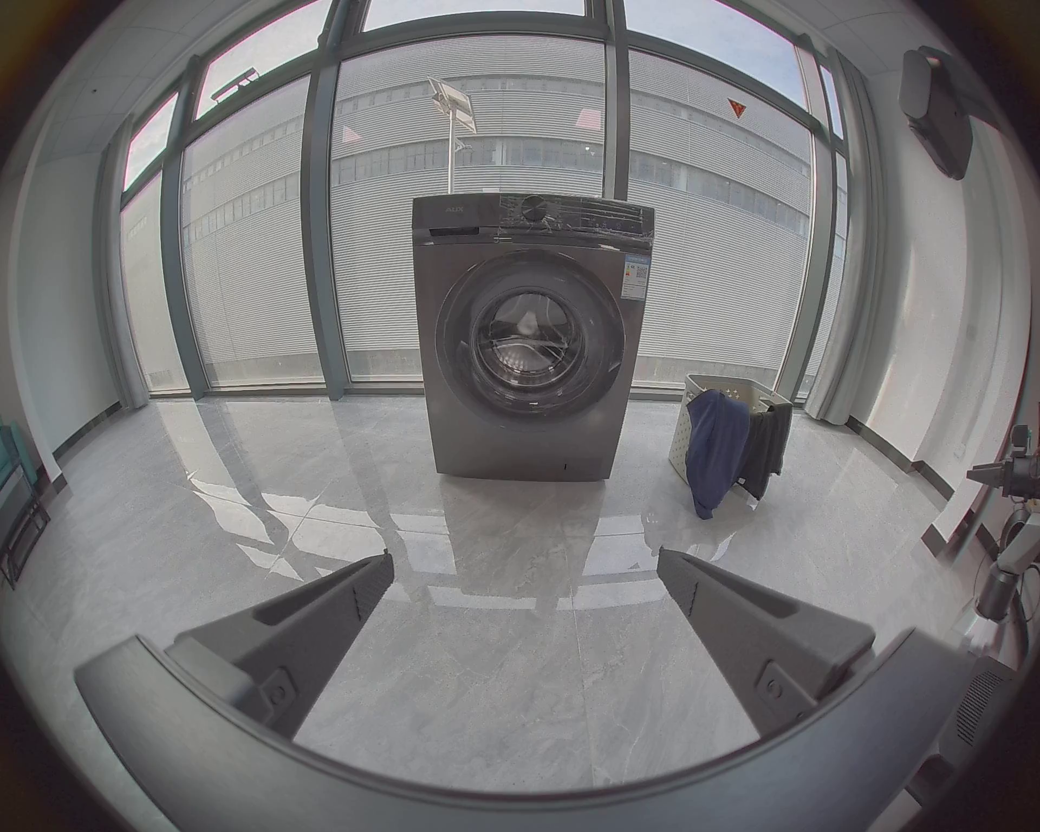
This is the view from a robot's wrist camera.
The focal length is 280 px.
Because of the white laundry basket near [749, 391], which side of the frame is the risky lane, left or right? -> right
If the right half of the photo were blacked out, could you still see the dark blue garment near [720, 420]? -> no
